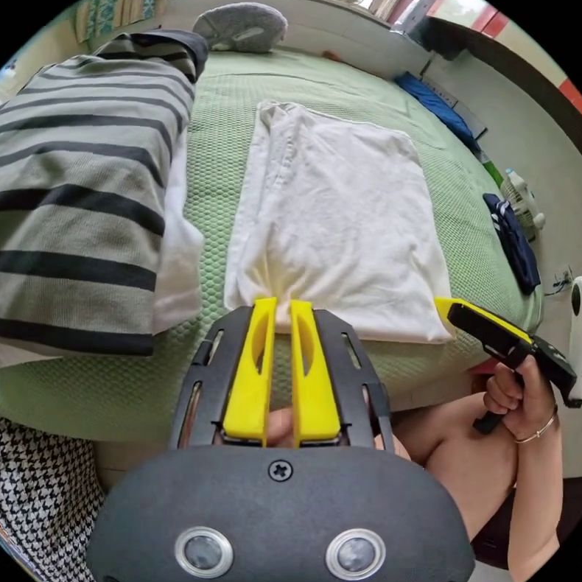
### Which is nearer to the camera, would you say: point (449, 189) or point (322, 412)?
Point (322, 412).

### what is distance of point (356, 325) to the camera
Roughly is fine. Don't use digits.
Twenty centimetres.

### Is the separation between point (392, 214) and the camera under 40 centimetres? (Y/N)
Y.

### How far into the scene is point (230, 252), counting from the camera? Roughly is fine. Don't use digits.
Nineteen centimetres.

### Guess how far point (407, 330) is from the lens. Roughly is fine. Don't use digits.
Twenty-one centimetres.

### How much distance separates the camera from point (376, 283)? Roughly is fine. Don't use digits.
Twenty-two centimetres.

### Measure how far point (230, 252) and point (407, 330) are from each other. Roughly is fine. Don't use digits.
Twenty-one centimetres.

